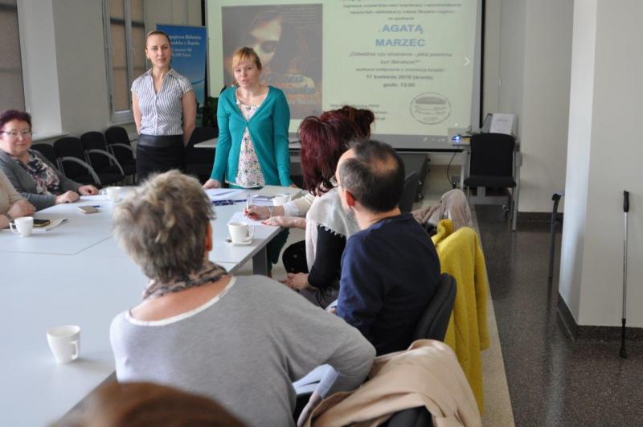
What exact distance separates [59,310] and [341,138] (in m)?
1.26

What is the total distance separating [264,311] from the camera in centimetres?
137

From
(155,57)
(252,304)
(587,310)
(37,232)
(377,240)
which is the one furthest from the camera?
(155,57)

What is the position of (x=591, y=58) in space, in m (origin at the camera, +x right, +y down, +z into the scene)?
(1.41, -0.81, 3.56)

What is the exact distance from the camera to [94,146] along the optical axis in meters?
7.16

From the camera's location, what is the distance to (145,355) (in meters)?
1.34

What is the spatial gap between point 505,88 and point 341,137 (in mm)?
6126

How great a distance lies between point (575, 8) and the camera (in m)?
4.02

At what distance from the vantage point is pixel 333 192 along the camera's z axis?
2594mm

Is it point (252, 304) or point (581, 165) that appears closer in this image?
point (252, 304)

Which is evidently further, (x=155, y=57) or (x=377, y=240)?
(x=155, y=57)

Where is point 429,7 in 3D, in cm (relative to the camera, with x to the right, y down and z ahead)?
(138, -263, 869)

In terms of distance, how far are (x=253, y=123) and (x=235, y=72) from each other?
326mm

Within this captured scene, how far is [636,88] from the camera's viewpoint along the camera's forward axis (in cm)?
349

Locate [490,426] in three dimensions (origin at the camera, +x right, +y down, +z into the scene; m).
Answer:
(0.72, 0.90, 2.88)

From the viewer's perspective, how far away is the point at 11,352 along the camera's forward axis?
1.80 meters

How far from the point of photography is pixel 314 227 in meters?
2.61

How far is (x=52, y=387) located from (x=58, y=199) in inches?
96.0

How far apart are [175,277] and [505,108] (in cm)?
752

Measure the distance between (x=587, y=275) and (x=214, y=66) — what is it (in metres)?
6.81

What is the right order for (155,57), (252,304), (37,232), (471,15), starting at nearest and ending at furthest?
(252,304)
(37,232)
(155,57)
(471,15)

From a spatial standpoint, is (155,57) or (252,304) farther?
(155,57)

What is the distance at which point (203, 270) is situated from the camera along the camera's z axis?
1415mm
